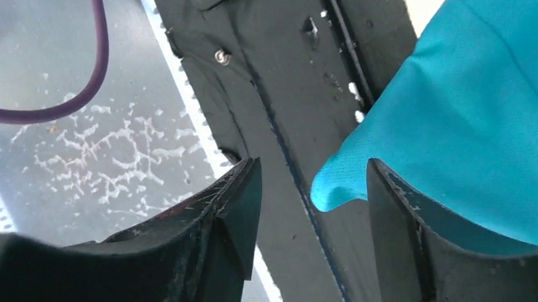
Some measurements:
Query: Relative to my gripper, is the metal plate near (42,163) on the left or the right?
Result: left
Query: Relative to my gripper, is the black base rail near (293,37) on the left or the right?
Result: left
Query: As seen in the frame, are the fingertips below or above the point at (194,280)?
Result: above
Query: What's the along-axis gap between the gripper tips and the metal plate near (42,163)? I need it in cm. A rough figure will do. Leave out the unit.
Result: 12
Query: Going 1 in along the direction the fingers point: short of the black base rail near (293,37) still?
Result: yep
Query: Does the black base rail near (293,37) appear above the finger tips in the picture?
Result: yep
